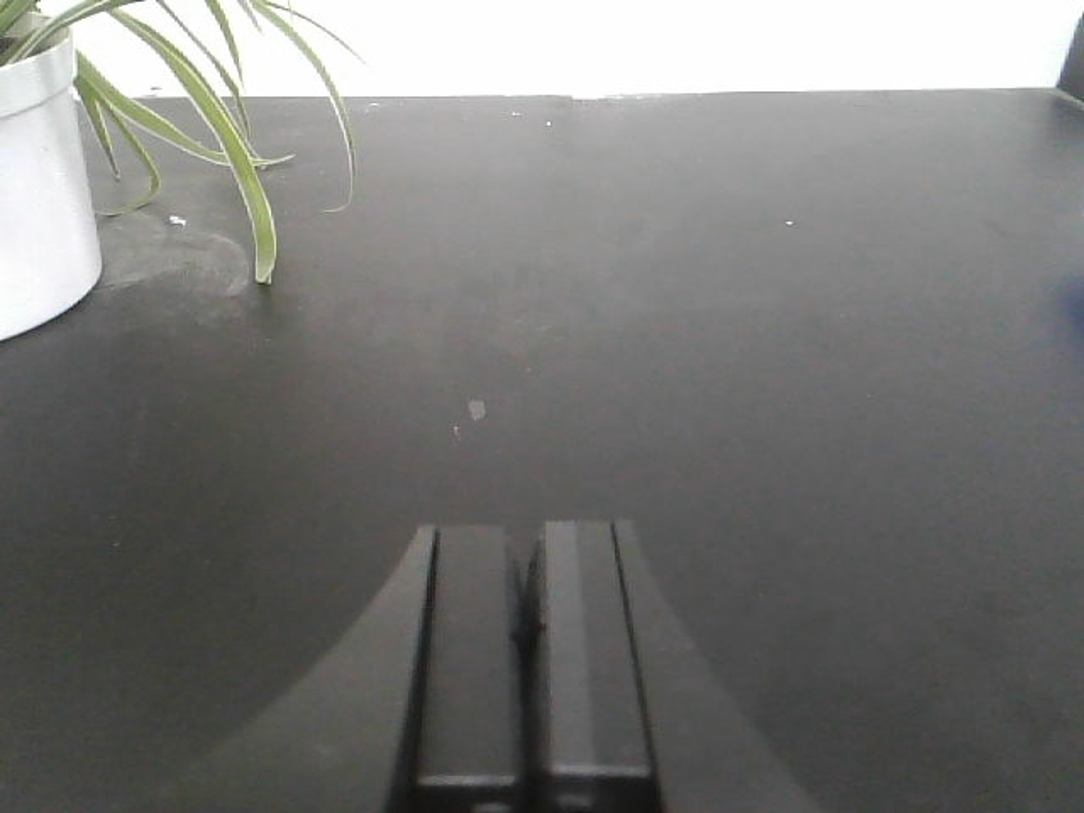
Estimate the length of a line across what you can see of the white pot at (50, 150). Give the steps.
Actual span ≈ 13.7 cm
Edge pixels: (50, 46), (50, 317)
Span in the image = 317 - 46 = 271 px
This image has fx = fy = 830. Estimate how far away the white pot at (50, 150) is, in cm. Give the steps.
Depth = focal length * actual span / span in the image = 830 * 13.7 / 271 = 42.0 cm
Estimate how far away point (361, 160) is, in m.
0.640
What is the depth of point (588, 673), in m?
0.087
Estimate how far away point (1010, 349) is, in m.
0.412
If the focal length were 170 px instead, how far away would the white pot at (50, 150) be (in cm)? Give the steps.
Depth = focal length * actual span / span in the image = 170 * 13.7 / 271 = 8.6 cm
